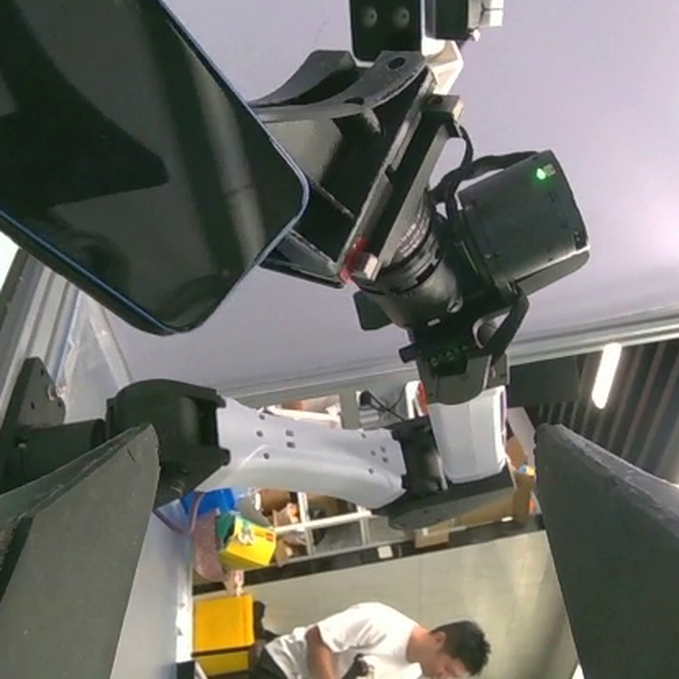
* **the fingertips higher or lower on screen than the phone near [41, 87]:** Lower.
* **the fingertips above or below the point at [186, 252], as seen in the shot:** Below.
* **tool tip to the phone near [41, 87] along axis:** 70 millimeters.
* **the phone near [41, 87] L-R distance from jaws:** 74 millimeters to the left.
